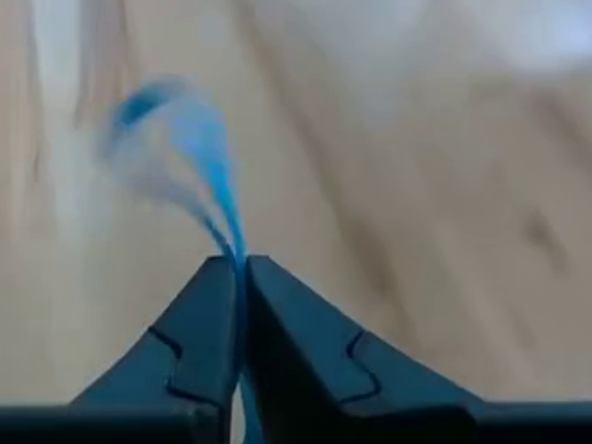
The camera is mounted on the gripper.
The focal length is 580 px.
Prompt: Need the closer of the spot at (141,357) and the spot at (566,214) to the camera. Answer in a sentence.
Response: Of the two, the spot at (141,357) and the spot at (566,214), the one nearest the camera is the spot at (141,357).

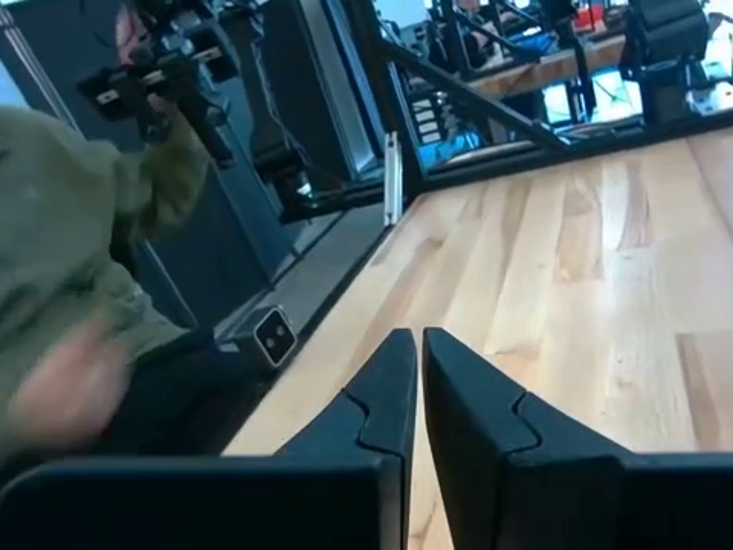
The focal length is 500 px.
Prompt: Need the closer of the spot at (445,459) and the spot at (720,313) to the camera. Answer in a sentence.
Response: Of the two, the spot at (445,459) and the spot at (720,313), the one nearest the camera is the spot at (445,459).

